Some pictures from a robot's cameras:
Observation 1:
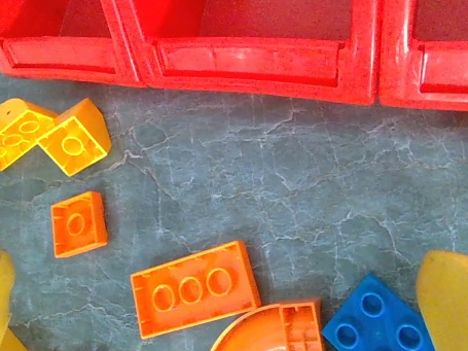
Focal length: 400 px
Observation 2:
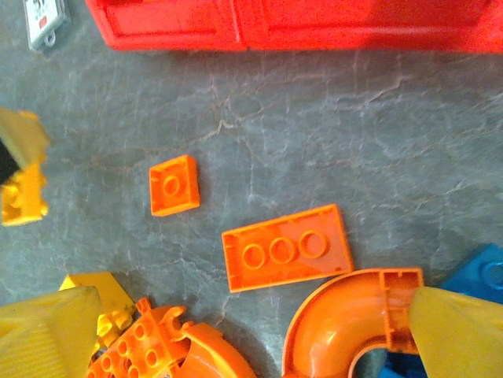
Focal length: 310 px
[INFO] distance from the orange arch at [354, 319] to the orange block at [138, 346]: 4.8 inches
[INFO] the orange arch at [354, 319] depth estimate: 5.2 inches
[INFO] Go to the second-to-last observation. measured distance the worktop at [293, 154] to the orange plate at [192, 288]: 3.3 inches
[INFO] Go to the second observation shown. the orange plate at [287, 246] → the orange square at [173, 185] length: 3.4 inches
